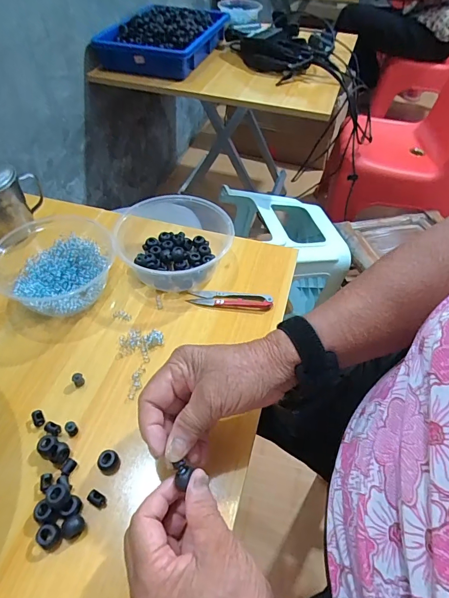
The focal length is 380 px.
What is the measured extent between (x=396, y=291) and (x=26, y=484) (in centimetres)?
34.8

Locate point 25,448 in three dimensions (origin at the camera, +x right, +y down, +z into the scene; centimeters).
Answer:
(-18.0, 13.6, 34.4)

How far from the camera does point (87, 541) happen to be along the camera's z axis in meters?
0.301

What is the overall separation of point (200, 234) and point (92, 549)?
0.367 metres

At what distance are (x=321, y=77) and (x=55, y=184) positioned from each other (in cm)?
67.2

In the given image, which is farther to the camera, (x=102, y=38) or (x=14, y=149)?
(x=102, y=38)

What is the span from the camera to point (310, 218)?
1.015 metres

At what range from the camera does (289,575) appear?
0.706 meters

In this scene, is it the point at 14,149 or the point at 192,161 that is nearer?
the point at 14,149

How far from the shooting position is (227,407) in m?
0.285

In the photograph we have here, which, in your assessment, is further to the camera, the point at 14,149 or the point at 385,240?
the point at 385,240

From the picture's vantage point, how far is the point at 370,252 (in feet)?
3.018

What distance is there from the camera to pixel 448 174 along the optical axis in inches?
39.65

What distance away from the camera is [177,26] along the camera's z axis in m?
0.878

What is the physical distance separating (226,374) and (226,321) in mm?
153

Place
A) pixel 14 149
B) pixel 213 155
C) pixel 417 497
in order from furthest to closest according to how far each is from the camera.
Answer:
1. pixel 213 155
2. pixel 14 149
3. pixel 417 497

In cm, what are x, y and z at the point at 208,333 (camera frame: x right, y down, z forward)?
(-1.9, 3.9, 43.2)

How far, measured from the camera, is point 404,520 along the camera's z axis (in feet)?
0.674

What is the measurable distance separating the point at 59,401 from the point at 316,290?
815 mm

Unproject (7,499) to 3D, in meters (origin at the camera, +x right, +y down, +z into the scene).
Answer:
(-0.184, 0.170, 0.320)

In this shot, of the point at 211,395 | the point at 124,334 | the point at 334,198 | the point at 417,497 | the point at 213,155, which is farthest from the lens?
the point at 213,155

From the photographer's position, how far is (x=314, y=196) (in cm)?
145.3

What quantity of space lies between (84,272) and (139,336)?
110mm
